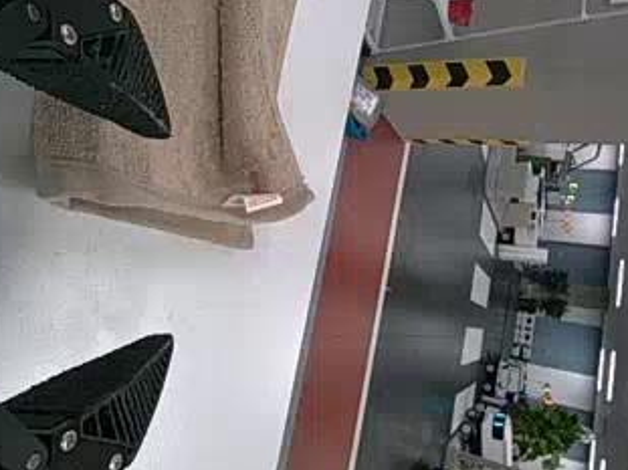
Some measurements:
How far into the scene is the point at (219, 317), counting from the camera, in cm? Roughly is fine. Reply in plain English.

In camera coordinates, the point at (219, 317) has a depth of 31 centimetres.

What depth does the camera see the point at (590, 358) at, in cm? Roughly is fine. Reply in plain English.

Relative to the camera, the point at (590, 358) sits at a depth of 1293 centimetres.

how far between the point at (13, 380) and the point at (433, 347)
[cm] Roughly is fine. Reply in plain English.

As the crow flies, the point at (13, 380) to the point at (433, 347) is 461 centimetres.

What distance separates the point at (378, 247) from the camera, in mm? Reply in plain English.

Looking through the camera, the point at (378, 247) is about 2868 millimetres away.

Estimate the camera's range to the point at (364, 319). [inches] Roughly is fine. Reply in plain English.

The range from the camera to the point at (364, 319) is 110 inches.

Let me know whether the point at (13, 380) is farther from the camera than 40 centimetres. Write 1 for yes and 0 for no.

0

